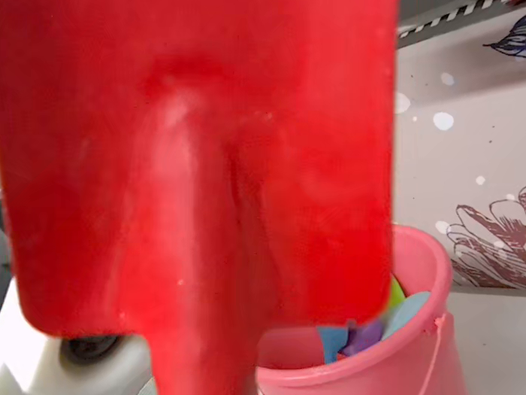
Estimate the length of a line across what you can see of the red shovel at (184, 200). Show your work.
Actual size ≈ 6.6 cm
Opposite edges: (4, 200), (389, 200)
Apparent size = 389 - 4 = 385 px
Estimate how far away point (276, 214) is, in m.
0.09
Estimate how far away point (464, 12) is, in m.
0.42
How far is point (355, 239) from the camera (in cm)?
8.8
